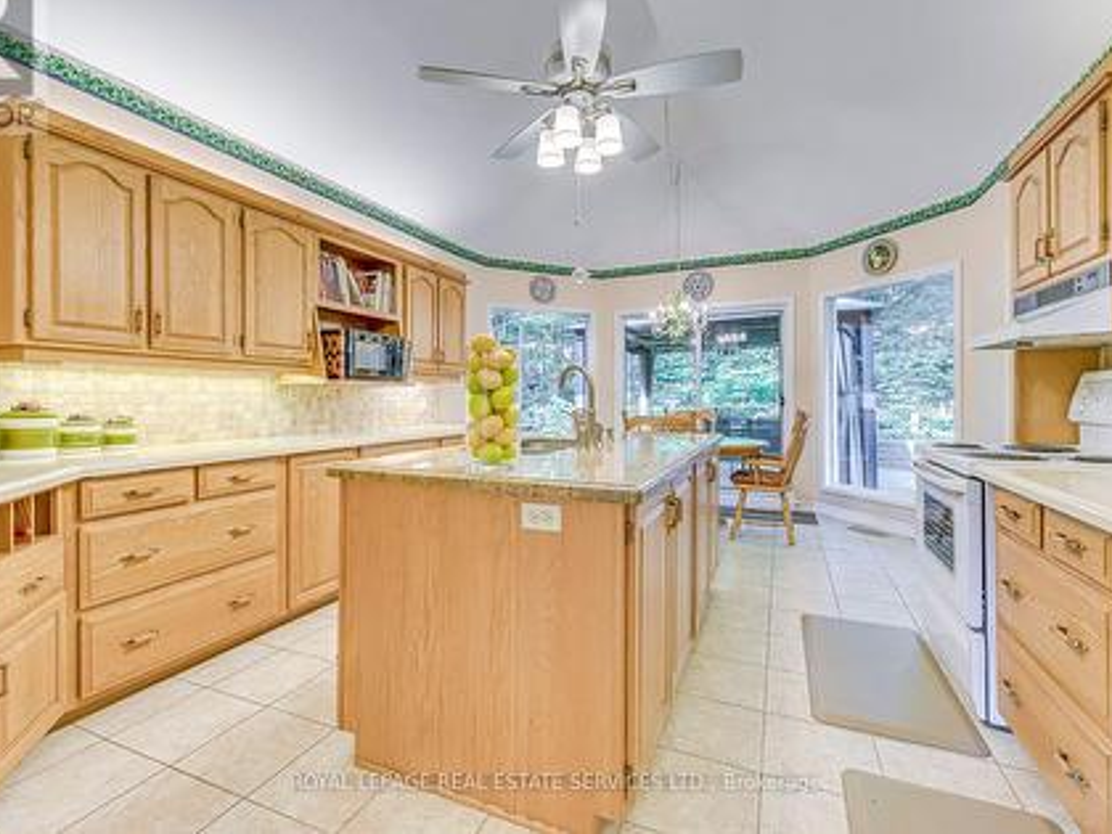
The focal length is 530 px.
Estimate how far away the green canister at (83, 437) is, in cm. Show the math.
Edge pixels: (57, 435), (103, 435)
True size ≈ 18.3 cm
Size in pixels = 103 - 57 = 46 px
Depth = focal length * true size / size in pixels = 530 * 18.3 / 46 = 210.8 cm
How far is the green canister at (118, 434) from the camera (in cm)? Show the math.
Edge pixels: (101, 434), (139, 434)
True size ≈ 16.3 cm
Size in pixels = 139 - 101 = 38 px
Depth = focal length * true size / size in pixels = 530 * 16.3 / 38 = 227.3 cm
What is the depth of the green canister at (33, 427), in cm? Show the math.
Edge pixels: (0, 430), (59, 430)
True size ≈ 22.6 cm
Size in pixels = 59 - 0 = 59 px
Depth = focal length * true size / size in pixels = 530 * 22.6 / 59 = 203.0 cm
